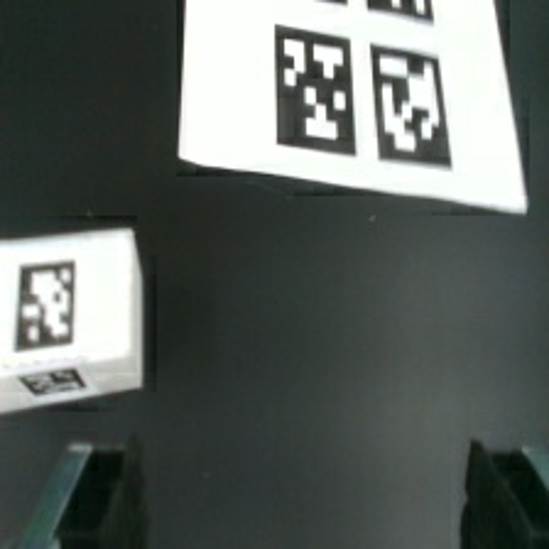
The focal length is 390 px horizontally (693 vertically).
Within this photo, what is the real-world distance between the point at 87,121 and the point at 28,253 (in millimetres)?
63

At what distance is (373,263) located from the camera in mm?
210

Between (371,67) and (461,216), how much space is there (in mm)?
74

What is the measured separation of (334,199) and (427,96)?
0.080 meters

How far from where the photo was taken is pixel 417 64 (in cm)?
24.9

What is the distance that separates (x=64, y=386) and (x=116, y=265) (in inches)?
1.38

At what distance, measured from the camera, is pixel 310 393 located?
187mm

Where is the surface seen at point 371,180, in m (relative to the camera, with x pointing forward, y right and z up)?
(0.222, 0.053, 0.029)

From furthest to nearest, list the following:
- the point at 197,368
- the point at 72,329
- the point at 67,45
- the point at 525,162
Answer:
the point at 525,162
the point at 67,45
the point at 197,368
the point at 72,329

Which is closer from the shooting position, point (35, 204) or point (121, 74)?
point (35, 204)

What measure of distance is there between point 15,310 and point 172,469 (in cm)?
7.0

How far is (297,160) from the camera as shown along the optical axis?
0.707ft

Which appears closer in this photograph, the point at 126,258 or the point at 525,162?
the point at 126,258

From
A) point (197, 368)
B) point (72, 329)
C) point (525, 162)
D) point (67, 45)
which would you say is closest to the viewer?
point (72, 329)

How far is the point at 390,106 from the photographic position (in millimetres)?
237

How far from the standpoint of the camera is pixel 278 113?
0.220 meters

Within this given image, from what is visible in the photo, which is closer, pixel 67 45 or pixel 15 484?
pixel 15 484

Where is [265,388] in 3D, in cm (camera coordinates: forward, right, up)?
(18.4, -0.6, -3.2)

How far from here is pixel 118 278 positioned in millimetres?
150

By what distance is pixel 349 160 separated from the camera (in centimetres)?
22.2

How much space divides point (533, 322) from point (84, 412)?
23.6cm

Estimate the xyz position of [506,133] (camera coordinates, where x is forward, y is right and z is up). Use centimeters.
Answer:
(25.0, 14.7, 4.9)

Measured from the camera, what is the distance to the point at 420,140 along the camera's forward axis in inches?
9.26
